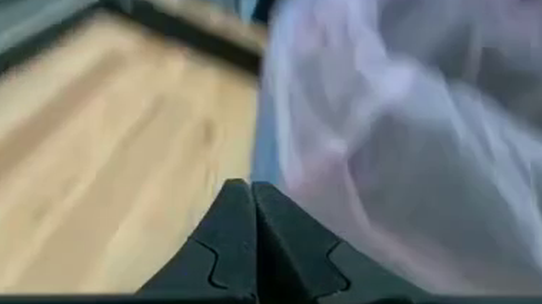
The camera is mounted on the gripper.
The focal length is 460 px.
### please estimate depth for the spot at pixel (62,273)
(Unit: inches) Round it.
13 inches

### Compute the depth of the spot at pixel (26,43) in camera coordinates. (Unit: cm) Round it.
49 centimeters

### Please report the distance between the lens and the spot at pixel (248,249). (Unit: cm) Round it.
7 centimeters

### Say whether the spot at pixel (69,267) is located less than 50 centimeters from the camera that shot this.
Yes

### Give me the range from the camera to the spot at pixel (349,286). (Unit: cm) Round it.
6 centimeters

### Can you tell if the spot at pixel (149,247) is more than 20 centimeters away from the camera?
Yes

